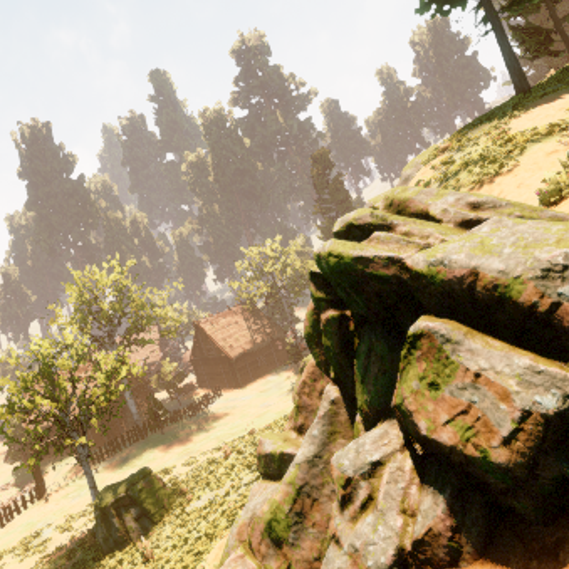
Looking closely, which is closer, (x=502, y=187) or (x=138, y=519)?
(x=502, y=187)

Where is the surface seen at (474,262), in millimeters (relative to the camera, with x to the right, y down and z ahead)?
(1740, -236, 5318)

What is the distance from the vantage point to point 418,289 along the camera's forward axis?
601 cm

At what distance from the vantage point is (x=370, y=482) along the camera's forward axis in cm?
628

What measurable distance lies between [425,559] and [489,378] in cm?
188

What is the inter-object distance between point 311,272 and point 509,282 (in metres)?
3.93

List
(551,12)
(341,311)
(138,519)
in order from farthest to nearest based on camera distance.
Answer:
(551,12) → (138,519) → (341,311)

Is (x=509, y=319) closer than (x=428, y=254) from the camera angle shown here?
Yes

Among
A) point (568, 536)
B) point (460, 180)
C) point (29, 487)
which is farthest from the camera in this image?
point (29, 487)

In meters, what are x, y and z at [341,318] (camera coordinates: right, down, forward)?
(0.80, 0.46, 8.28)

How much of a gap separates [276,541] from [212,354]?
5429cm

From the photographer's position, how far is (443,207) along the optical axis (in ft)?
29.0

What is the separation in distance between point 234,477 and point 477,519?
63.7ft

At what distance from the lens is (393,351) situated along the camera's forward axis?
272 inches

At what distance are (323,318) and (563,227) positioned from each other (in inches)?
151

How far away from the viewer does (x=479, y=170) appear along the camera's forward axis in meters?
14.5

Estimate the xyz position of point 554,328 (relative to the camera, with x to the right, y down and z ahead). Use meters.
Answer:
(2.15, 0.32, 4.75)

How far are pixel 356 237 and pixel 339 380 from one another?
2339mm

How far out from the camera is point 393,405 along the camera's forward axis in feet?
19.2

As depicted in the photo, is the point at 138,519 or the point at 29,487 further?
the point at 29,487

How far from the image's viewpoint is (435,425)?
5.15 meters

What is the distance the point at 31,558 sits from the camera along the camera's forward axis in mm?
29083

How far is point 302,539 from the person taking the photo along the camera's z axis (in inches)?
334
